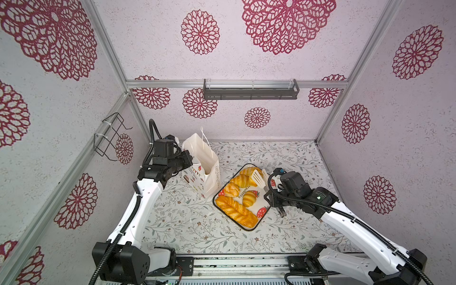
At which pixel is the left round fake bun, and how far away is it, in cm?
(232, 189), 95.1 cm
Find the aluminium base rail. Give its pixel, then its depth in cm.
(191, 270), 74.5 cm
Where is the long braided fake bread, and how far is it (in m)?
(237, 212), 0.880 m
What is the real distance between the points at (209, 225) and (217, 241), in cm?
8.8
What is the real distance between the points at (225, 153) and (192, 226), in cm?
50.7
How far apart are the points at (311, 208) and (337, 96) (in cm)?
82.4
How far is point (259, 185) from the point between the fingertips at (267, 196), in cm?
5.6
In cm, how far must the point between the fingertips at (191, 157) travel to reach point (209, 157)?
12.9
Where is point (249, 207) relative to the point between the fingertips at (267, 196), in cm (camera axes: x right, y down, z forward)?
-5.8, 9.2, 15.5
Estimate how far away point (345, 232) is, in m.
0.471
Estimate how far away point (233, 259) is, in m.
0.786
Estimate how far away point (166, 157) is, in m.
0.576
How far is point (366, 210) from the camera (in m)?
0.866
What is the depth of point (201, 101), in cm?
104.8
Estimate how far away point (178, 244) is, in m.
0.818
